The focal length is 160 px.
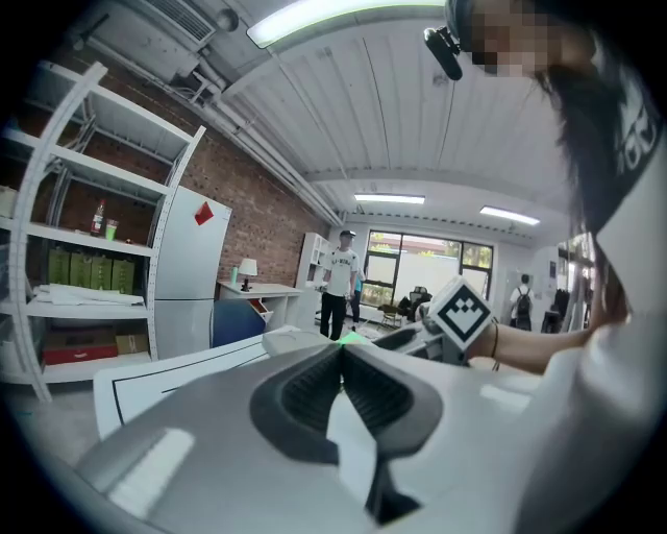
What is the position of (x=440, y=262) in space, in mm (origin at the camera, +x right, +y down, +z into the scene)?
(2838, -109, 3866)

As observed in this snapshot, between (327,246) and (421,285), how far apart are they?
2.757 m

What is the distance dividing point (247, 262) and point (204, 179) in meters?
1.133

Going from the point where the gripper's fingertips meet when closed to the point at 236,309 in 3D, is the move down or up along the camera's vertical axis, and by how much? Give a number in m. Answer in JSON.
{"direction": "down", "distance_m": 0.243}

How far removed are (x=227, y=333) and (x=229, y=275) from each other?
4.876ft

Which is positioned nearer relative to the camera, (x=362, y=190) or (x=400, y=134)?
(x=400, y=134)

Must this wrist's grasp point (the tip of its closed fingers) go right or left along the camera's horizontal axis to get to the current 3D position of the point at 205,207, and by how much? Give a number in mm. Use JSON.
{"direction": "left", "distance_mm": 1078}

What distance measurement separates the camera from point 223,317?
82.4 centimetres

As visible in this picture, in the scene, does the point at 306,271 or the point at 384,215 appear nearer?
the point at 306,271

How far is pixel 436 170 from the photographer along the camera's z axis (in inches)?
78.37

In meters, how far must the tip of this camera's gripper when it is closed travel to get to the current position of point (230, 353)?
0.542

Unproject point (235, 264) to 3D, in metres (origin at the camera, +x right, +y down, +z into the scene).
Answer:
(-1.467, -0.027, 2.035)

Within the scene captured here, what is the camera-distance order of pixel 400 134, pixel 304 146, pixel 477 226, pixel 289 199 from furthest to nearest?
1. pixel 477 226
2. pixel 289 199
3. pixel 304 146
4. pixel 400 134

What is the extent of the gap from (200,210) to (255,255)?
142.8 centimetres

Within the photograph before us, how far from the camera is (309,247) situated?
11.061 feet

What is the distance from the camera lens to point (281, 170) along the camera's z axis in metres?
2.132

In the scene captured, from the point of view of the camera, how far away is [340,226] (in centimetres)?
456.1

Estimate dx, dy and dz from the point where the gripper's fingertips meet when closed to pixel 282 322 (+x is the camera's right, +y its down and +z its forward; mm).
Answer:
(-856, 837, 2212)

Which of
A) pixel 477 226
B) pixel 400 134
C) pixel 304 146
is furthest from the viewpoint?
pixel 477 226

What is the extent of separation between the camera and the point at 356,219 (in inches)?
172.01

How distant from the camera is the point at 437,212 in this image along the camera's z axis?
330.1 cm

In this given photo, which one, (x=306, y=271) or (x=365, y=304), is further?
(x=365, y=304)

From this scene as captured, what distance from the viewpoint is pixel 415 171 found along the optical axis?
209.9 cm

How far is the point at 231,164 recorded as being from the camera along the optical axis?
1.631 metres

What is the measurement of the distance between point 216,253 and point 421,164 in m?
2.873

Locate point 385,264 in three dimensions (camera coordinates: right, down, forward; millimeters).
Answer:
(1371, -54, 4359)

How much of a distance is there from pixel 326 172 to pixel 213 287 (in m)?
2.596
